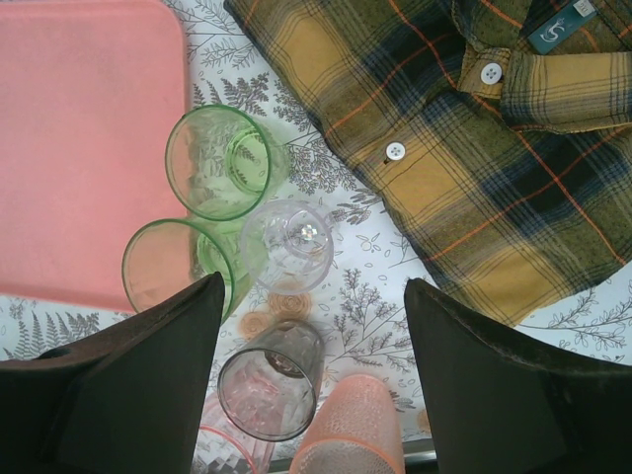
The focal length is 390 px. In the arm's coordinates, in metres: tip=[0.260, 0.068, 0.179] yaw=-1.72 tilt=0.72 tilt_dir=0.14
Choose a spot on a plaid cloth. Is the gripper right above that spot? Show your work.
Plaid cloth: at (510, 201)
Spot straight below the gripper: (369, 222)
Gap right in the image ~ 0.097 m
Gap up in the image ~ 0.022 m
Image right, in the arm's axes = (cos(yaw), sin(yaw)) = (cos(-1.72), sin(-1.72)) = (-0.149, -0.989)
Image up, in the arm's axes = (-sin(yaw), cos(yaw)) = (0.989, -0.149)
Move = gap right * image right + gap up * image up = 0.097 * (-0.149, -0.989) + 0.022 * (0.989, -0.149) = (0.007, -0.099) m
Goal = tip + move = (0.260, 0.068) + (0.007, -0.099) = (0.267, -0.031) m
Distance to move = sqrt(0.007**2 + (-0.099)**2) = 0.099 m
Lined up (within 0.02 m)? 0.099 >= 0.02, so no
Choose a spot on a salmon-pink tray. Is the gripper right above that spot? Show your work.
Salmon-pink tray: at (95, 84)
Spot straight below the gripper: (369, 222)
Gap right in the image ~ -0.239 m
Gap up in the image ~ 0.115 m
Image right, in the arm's axes = (cos(yaw), sin(yaw)) = (cos(-1.72), sin(-1.72)) = (-0.149, -0.989)
Image up, in the arm's axes = (-sin(yaw), cos(yaw)) = (0.989, -0.149)
Move = gap right * image right + gap up * image up = -0.239 * (-0.149, -0.989) + 0.115 * (0.989, -0.149) = (0.149, 0.219) m
Goal = tip + move = (0.260, 0.068) + (0.149, 0.219) = (0.409, 0.287) m
Distance to move = sqrt(0.149**2 + 0.219**2) = 0.265 m
Lined up (within 0.02 m)? 0.265 >= 0.02, so no
